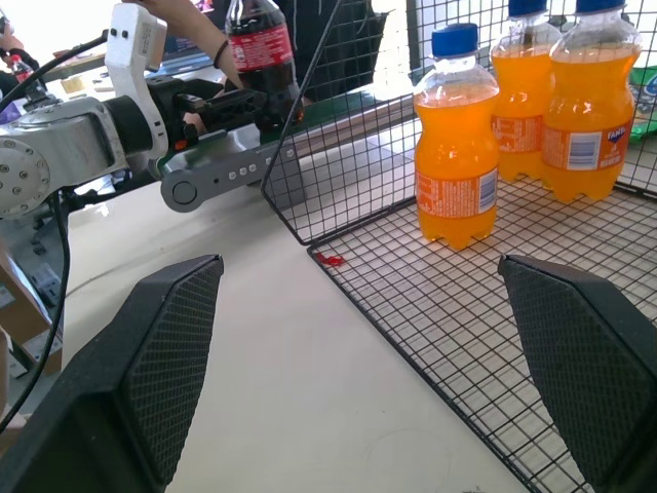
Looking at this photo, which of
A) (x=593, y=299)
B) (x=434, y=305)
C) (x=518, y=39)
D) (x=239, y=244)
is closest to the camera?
(x=593, y=299)

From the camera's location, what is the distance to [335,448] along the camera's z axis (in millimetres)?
221

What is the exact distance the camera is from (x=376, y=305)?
296 mm

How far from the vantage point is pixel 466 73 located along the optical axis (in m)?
0.269

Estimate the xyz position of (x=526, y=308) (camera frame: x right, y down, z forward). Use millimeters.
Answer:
(45, 14, 91)

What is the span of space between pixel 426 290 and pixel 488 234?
77 mm

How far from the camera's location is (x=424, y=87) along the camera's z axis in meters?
0.282

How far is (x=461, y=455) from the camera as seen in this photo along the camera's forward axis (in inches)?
7.98

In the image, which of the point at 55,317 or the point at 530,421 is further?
the point at 55,317

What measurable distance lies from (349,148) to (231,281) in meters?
0.223

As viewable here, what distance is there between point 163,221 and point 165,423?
1.554 feet

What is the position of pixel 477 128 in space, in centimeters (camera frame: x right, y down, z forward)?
(10.5, -8.1, 27.9)

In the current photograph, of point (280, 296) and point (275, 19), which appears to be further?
point (275, 19)

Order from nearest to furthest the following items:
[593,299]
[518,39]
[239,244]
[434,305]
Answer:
1. [593,299]
2. [434,305]
3. [518,39]
4. [239,244]

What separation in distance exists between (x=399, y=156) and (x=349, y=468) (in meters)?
0.360

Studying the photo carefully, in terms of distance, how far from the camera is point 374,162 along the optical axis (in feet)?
1.546

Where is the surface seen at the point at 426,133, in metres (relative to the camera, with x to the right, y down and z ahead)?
(0.073, -0.082, 0.294)

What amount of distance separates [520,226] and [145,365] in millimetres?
341

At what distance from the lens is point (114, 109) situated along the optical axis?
0.334 meters

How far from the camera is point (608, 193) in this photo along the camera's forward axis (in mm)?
342

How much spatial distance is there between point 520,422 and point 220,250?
0.304 meters

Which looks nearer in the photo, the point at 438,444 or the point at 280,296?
the point at 438,444

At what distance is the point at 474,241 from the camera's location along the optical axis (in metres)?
0.334
